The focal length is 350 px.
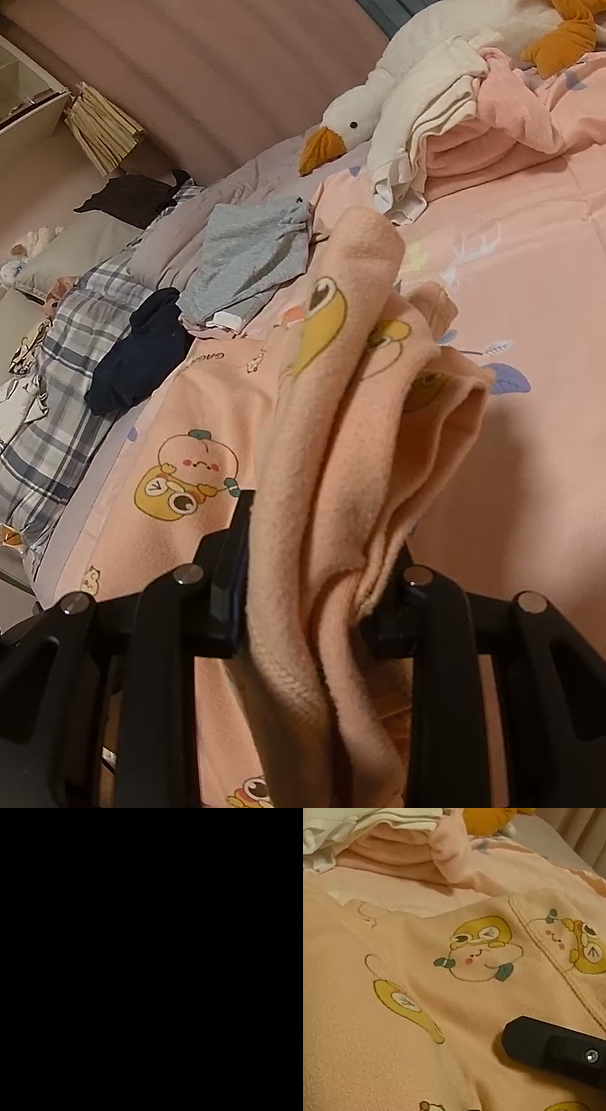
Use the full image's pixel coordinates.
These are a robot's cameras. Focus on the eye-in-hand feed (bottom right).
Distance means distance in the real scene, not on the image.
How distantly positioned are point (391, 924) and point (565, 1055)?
114 millimetres

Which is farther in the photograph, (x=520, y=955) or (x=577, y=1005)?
(x=520, y=955)

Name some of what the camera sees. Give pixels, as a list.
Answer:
- peach cartoon-print garment (426, 1005)

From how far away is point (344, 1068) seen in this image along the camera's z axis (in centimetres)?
8.0

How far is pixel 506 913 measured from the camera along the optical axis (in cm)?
18.4

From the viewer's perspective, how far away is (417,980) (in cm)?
15.9

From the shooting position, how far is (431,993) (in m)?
0.15

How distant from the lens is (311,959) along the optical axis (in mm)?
111

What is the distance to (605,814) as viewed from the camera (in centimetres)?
138.4

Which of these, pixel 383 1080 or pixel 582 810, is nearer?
pixel 383 1080

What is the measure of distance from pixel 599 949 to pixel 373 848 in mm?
436

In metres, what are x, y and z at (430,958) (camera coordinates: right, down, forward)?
(-0.012, 0.000, 0.170)

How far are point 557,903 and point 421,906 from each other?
327 millimetres

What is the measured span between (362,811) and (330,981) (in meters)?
0.43

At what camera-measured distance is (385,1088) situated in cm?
7.8

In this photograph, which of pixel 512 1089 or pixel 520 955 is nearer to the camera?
pixel 512 1089

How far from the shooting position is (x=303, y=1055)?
85mm

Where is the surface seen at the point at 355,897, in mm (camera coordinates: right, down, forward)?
(-128, -85, 442)
